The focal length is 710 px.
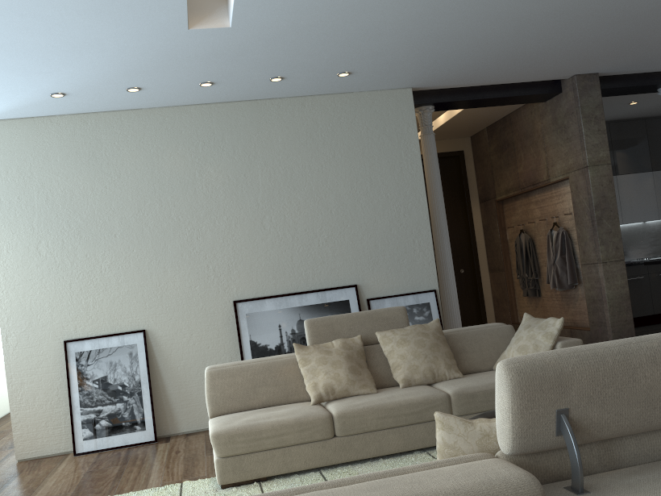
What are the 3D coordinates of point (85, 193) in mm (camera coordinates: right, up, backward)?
(-2206, 485, -6469)

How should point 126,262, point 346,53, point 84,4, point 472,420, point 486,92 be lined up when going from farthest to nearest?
point 486,92
point 126,262
point 346,53
point 84,4
point 472,420

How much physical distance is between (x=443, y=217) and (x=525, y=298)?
2548mm

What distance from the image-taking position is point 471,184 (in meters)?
10.3

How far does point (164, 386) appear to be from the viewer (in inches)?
255

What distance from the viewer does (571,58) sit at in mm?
6779

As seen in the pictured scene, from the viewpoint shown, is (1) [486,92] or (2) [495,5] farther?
(1) [486,92]

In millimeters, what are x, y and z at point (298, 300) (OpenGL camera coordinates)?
(-299, -493, -6721)

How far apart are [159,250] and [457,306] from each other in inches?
122

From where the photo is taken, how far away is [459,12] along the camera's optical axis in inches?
203

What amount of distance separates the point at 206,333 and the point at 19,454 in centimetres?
189

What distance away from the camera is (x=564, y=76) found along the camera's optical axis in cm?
744

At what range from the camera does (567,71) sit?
7255 mm

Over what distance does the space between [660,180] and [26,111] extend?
8.66 meters

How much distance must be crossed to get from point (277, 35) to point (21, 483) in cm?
382

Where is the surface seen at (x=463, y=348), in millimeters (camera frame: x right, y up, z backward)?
(990, -746, -5310)

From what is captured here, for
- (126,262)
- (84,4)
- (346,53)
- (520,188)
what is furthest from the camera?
(520,188)

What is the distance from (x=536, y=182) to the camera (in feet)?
27.9

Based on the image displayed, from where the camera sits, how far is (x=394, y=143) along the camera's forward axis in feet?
23.1

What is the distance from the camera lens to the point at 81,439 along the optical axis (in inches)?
243

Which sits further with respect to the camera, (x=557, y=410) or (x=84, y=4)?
(x=84, y=4)

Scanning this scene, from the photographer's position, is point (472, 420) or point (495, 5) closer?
point (472, 420)

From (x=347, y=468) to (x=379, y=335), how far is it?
107 cm
